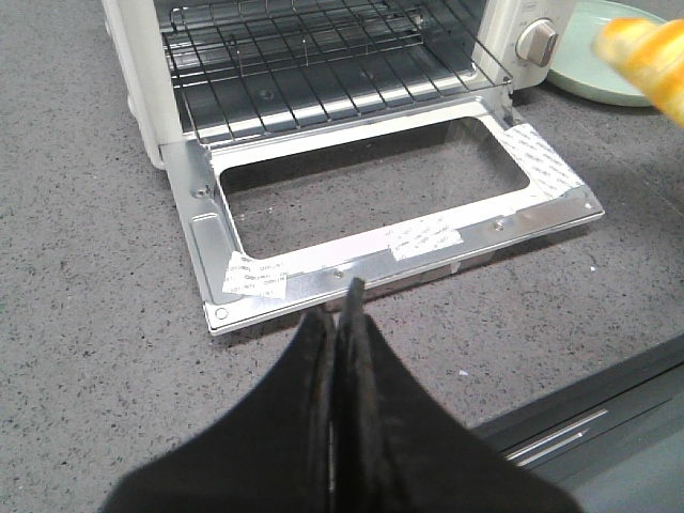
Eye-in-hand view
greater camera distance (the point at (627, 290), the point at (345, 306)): the point at (627, 290)
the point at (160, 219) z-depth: 395 millimeters
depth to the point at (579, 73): 552 millimeters
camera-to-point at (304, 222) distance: 401 millimeters
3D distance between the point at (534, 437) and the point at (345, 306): 280 millimeters
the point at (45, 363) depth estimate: 316 millimeters
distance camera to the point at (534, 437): 354 millimeters
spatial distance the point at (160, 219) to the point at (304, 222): 107 millimeters
